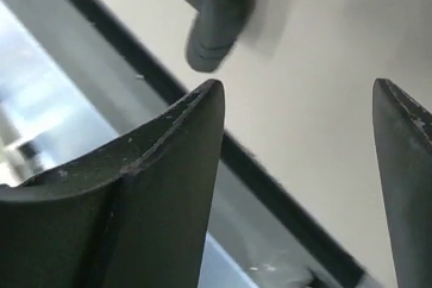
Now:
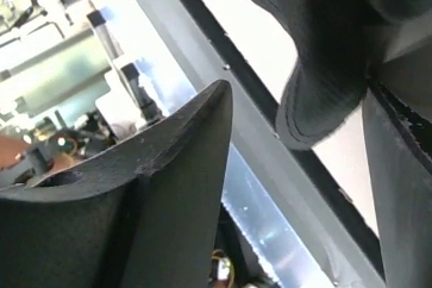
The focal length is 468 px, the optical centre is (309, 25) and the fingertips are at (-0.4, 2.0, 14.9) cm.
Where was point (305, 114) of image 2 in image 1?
[205, 36]
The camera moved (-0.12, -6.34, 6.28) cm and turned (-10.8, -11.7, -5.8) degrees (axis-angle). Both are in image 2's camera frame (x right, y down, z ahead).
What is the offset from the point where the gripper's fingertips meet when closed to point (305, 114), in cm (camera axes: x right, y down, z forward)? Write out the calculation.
Same point in image 1: (205, 36)
Lens distortion: small
Without the rotation = (205, 36) rotated by (10.8, 11.7, 5.8) degrees = (305, -58)
Disparity in y = -58 - 114 = -172 px
Pixels from centre = -58 - 25 = -83 px
Depth = (focal length * move down - pixels from centre * move ahead) / disparity = (468 * (-6.34) - (-83) * 6.28) / (-172) = (-2967.12 - (-521.24)) / (-172) = -2445.88 / (-172) = 14.2 cm
Right of the camera = (x - centre x) * depth / focal length = (305 - 309) * 14.2 / 468 = -0.1 cm
Down from the camera = (y - centre y) * depth / focal length = (114 - 25) * 14.2 / 468 = 2.7 cm
From the fingertips = (right, down, depth) - fingertips = (-0.1, 2.7, 14.2) - (-0.4, 2.0, 14.9) = (0.3, 0.7, -0.7) cm
If I closed now, would that point be between the fingertips? yes
